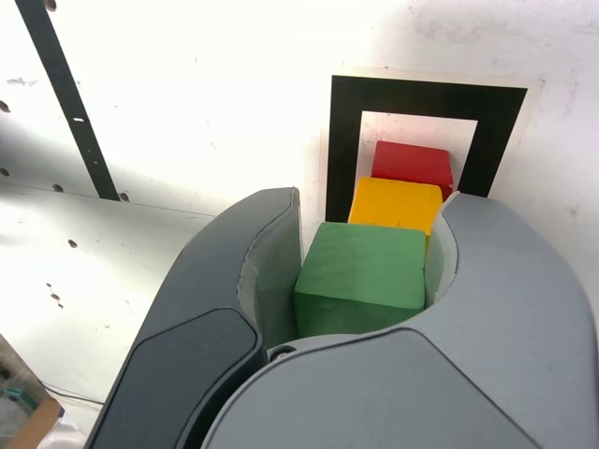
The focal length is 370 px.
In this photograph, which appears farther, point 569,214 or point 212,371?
point 569,214

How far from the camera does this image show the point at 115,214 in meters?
0.309

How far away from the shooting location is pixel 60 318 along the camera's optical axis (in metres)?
0.456

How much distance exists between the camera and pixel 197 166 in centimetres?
25.6

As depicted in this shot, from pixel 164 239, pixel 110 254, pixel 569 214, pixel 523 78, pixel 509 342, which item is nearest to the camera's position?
pixel 509 342

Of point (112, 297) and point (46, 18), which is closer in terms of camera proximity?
point (46, 18)

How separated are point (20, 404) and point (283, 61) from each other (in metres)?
3.736

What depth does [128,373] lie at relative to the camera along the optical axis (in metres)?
0.065

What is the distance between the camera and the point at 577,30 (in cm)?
16.0

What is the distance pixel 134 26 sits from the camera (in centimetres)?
20.7

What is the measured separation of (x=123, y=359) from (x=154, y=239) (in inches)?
10.26

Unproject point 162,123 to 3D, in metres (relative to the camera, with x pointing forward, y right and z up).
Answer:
(0.242, -0.089, 0.068)

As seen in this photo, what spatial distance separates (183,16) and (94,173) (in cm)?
15.1

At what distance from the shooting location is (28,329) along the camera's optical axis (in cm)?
50.2

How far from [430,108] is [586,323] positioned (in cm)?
15.7

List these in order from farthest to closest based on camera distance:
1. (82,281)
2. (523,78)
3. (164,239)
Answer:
1. (82,281)
2. (164,239)
3. (523,78)

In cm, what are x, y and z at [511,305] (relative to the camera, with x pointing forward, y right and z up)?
(6.5, 3.8, -1.4)

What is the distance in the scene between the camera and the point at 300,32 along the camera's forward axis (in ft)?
0.615

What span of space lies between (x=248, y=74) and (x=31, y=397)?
145.58 inches

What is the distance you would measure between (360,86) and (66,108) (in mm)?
203

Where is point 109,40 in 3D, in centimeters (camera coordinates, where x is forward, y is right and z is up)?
(21.5, -11.2, 11.0)

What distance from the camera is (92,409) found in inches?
25.30

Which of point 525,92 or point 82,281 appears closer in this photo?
point 525,92
